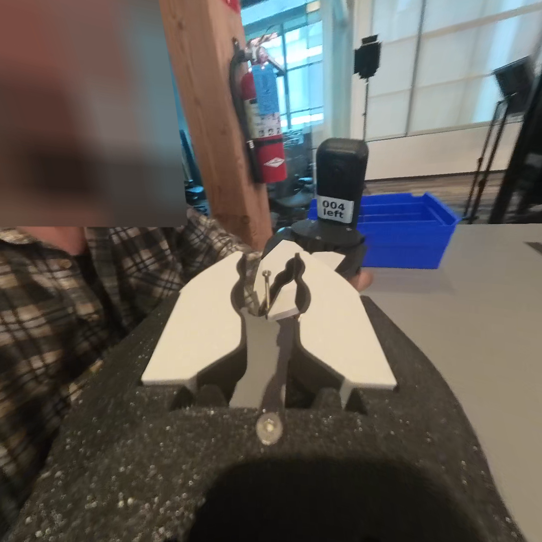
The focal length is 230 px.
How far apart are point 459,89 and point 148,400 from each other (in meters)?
5.42

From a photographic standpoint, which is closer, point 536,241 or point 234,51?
point 536,241

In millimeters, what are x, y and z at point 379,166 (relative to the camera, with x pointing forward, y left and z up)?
(4296, -2051, 1976)

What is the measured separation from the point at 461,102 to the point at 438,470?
17.732ft

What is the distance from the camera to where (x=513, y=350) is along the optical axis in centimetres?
27.7

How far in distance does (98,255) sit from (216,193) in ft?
1.82

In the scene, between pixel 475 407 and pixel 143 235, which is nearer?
pixel 475 407

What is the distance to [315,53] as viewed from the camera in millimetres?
3661

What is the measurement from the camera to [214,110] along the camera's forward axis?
670 mm

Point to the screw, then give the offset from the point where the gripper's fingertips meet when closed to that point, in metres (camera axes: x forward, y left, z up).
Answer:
(266, 288), offset (0.011, 0.003, -0.022)

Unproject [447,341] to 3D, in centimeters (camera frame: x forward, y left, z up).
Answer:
(30.1, -23.3, -9.3)

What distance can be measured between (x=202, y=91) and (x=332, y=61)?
4.19m

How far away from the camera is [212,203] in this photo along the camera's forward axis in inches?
32.88

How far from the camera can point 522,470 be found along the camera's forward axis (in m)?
0.19

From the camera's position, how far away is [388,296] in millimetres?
394

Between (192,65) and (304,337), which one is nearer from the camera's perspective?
(304,337)

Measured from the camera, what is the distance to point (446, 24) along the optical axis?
3269 mm

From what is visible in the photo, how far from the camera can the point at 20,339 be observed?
0.25 metres
